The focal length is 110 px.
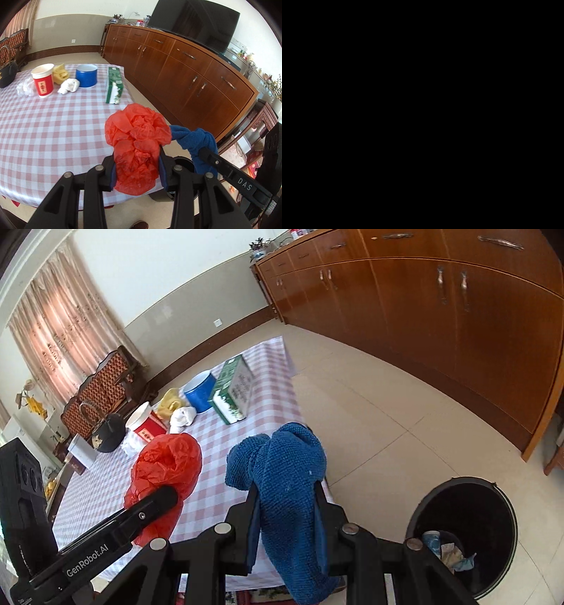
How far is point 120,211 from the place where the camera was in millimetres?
411

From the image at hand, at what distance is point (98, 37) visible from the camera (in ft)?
6.067

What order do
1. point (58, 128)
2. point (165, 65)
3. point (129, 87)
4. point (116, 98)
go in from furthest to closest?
point (129, 87) → point (165, 65) → point (116, 98) → point (58, 128)

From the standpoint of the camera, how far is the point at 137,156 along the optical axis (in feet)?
0.280

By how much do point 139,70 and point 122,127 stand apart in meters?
1.220

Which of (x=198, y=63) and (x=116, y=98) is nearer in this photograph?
(x=116, y=98)

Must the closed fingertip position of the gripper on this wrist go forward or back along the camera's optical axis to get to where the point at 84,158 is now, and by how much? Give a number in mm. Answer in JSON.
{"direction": "forward", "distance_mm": 26}

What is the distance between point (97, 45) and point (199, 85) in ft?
8.104

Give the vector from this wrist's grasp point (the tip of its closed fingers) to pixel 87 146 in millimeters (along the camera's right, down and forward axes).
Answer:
(-89, 13, 44)

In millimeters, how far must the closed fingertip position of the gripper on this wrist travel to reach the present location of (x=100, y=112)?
149

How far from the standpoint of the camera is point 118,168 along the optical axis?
83 mm

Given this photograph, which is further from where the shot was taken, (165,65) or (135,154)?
(165,65)

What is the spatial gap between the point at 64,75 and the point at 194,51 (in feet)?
2.838

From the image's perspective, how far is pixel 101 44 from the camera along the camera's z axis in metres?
1.950

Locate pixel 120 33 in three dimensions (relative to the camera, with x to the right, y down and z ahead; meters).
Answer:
(-0.260, -1.336, 1.249)

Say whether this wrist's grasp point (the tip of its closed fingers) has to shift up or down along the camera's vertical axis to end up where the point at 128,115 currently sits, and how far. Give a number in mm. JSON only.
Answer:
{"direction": "up", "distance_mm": 40}

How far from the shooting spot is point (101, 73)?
1.248 ft

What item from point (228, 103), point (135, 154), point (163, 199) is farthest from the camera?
point (228, 103)

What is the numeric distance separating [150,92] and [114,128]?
1086 mm

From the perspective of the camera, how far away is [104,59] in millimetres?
1832

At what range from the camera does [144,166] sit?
0.085 m

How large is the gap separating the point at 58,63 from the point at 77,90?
6.058 feet

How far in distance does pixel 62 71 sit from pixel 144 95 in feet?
3.390

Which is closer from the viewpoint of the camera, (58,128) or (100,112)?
(58,128)

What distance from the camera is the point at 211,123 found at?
0.687 meters

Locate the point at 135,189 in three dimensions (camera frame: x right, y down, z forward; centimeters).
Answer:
(-0.2, 6.2, 8.1)

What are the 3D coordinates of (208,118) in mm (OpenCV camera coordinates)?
(546, -12, 703)
